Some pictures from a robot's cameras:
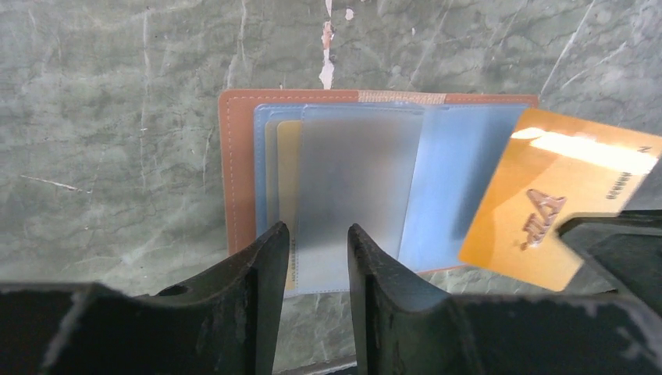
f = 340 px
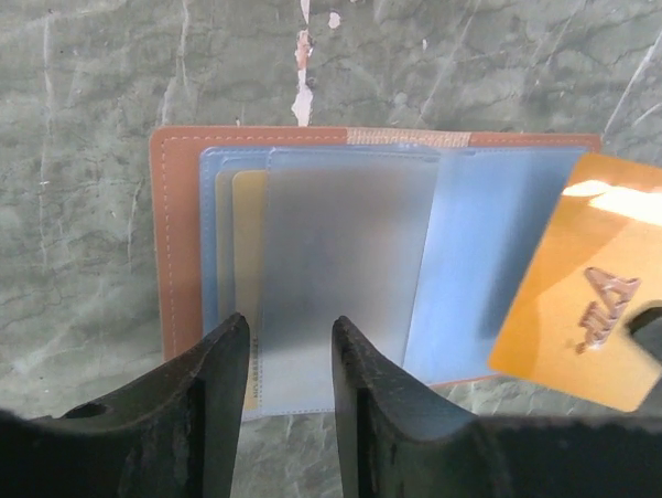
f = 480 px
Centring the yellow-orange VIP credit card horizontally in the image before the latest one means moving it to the left.
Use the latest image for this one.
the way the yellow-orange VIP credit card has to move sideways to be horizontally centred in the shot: left.
